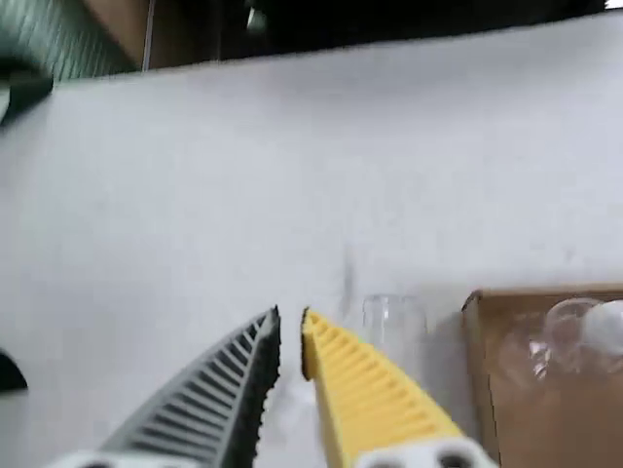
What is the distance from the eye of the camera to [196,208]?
1.255 ft

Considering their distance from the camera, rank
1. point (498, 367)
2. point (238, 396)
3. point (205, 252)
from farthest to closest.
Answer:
point (205, 252)
point (498, 367)
point (238, 396)

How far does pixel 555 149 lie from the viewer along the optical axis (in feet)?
1.21

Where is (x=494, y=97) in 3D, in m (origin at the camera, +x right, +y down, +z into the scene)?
(0.164, -0.125, 0.400)

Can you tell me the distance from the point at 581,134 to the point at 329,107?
21.9 cm

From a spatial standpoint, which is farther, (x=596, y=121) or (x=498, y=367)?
(x=596, y=121)

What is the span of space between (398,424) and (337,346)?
29mm

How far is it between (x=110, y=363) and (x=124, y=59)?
3.191ft

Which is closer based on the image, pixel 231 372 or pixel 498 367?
pixel 231 372

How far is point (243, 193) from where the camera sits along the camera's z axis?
1.261 ft

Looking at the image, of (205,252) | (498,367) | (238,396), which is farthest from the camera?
(205,252)

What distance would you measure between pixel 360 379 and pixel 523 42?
437 millimetres

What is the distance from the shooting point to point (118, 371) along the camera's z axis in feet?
1.07

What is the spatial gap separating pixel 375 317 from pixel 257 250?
0.358 feet

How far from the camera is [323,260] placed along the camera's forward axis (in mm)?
348

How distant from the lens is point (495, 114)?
391mm

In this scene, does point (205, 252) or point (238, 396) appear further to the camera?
point (205, 252)

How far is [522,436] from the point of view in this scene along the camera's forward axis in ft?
0.93

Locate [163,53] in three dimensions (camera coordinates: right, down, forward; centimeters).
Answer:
(-41.9, -50.6, 123.2)

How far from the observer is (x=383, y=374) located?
9.9cm

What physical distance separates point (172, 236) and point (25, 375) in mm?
149

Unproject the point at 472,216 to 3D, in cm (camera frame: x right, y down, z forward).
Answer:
(12.7, -1.4, 35.0)

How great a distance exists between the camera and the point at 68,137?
0.43 meters
